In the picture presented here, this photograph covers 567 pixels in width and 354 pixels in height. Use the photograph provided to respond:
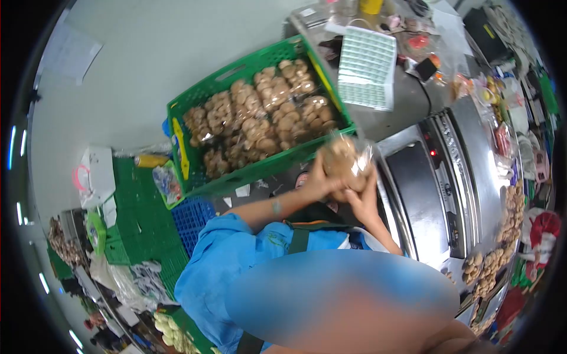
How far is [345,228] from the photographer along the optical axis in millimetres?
304

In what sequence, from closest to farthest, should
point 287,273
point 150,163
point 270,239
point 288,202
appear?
point 287,273 < point 270,239 < point 288,202 < point 150,163

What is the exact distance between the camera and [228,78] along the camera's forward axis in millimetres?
635

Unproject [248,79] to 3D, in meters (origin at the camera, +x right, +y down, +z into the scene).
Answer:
(-0.172, -0.389, 0.681)

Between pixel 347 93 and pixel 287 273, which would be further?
pixel 347 93

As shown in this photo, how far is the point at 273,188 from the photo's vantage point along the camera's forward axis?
147.0 cm

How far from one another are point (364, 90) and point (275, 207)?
1.584 feet

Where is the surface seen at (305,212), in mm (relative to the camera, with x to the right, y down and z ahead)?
(49, 127, 553)

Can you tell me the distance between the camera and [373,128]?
0.556 metres

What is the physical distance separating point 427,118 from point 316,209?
450 millimetres

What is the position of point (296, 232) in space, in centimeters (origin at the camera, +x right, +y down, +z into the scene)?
(1.2, 9.9, 28.1)

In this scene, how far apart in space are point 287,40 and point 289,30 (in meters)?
0.243

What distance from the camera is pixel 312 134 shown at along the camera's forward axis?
583 millimetres

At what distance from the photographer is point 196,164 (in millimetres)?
712

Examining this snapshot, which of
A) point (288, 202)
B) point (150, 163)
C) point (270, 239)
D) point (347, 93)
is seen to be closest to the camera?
point (270, 239)

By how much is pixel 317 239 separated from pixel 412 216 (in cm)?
36.0

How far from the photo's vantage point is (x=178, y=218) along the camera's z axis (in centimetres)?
147.9

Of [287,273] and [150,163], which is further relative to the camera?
[150,163]

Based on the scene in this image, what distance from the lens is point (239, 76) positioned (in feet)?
2.140

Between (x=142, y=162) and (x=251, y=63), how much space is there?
4.030 feet

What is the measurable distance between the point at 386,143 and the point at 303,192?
11.29 inches

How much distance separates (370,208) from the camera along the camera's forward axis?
1.152 ft

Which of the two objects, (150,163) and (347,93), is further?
(150,163)
